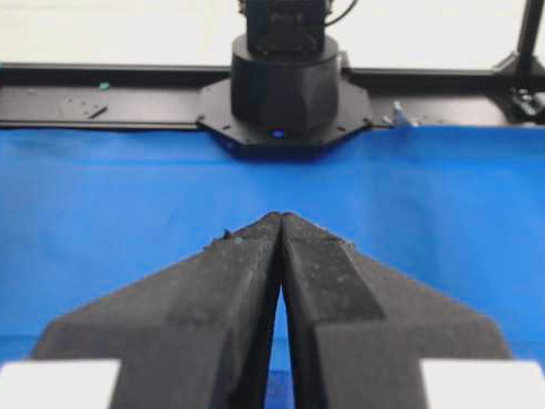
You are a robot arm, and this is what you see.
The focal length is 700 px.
[request] In this image, which is closer: point (371, 305) or point (392, 174)?
[reply] Point (371, 305).
[request] Of point (243, 309) and point (477, 134), which sits deeper in the scene?
[reply] Point (477, 134).
[request] Please determine how far apart point (243, 309) and point (455, 30) are.
[reply] About 104.2 inches.
